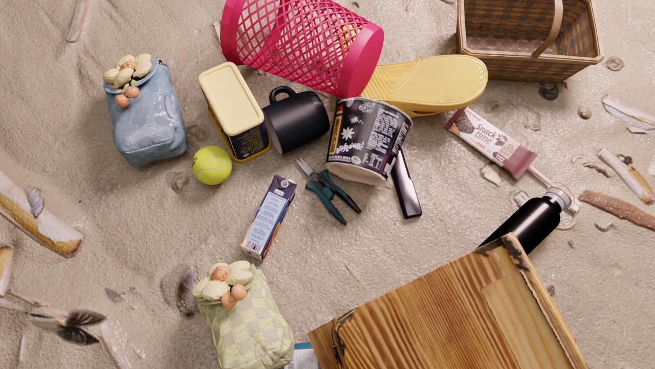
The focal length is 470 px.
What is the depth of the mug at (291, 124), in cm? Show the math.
Edges: (280, 86), (305, 144)
Physical size ≈ 11.0 cm
Size in the image = √((305 − 280)² + (144 − 86)²) = 63 px
Distance = focal length × physical size / size in the image = 470 × 11.0 / 63 = 82.1 cm
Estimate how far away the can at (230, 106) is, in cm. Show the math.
Edges: (212, 67), (257, 156)
Physical size ≈ 16.8 cm
Size in the image = √((257 − 212)² + (156 − 67)²) = 100 px
Distance = focal length × physical size / size in the image = 470 × 16.8 / 100 = 79.0 cm
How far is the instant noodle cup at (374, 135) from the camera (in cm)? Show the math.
Edges: (376, 100), (360, 182)
Physical size ≈ 13.8 cm
Size in the image = √((376 − 360)² + (182 − 100)²) = 84 px
Distance = focal length × physical size / size in the image = 470 × 13.8 / 84 = 77.2 cm
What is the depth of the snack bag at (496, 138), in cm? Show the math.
Edges: (454, 113), (528, 167)
Physical size ≈ 16.2 cm
Size in the image = √((528 − 454)² + (167 − 113)²) = 92 px
Distance = focal length × physical size / size in the image = 470 × 16.2 / 92 = 82.8 cm
